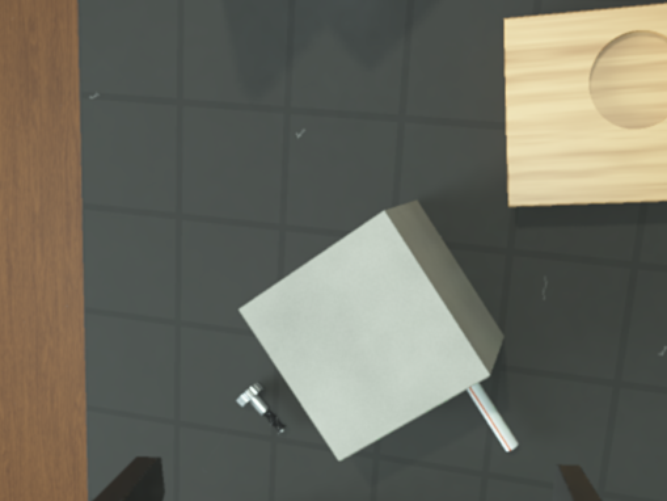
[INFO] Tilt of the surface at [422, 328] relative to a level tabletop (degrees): 0
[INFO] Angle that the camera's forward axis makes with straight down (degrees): 19
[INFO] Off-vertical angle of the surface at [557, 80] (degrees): 90
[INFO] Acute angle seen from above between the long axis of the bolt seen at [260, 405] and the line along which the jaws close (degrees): 46
